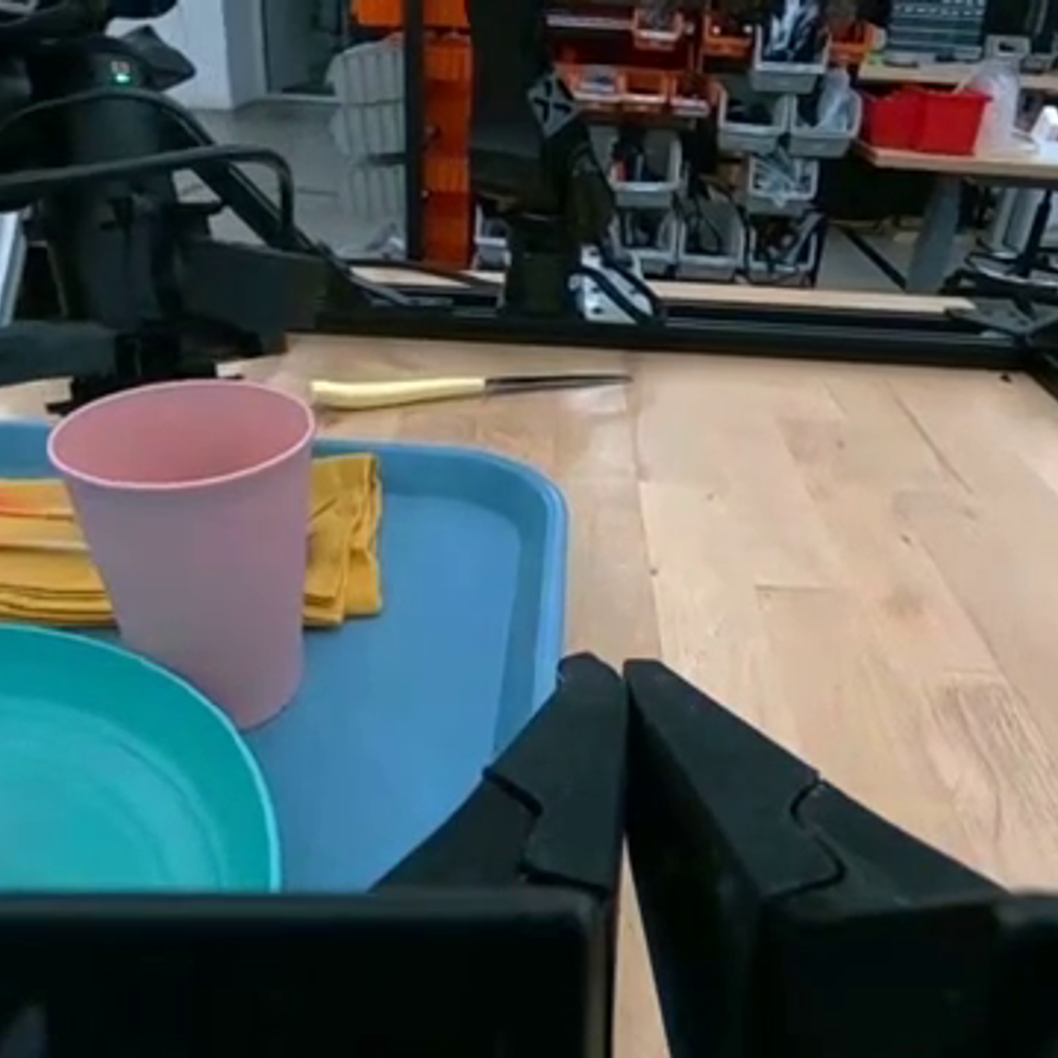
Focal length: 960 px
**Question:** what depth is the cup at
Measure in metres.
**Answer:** Roughly 0.354m from the viewpoint.

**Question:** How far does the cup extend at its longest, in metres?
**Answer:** Probably 0.104m.

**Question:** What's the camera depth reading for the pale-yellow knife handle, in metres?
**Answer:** The pale-yellow knife handle sits about 0.608m away.

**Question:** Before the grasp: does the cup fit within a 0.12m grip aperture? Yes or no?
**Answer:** yes

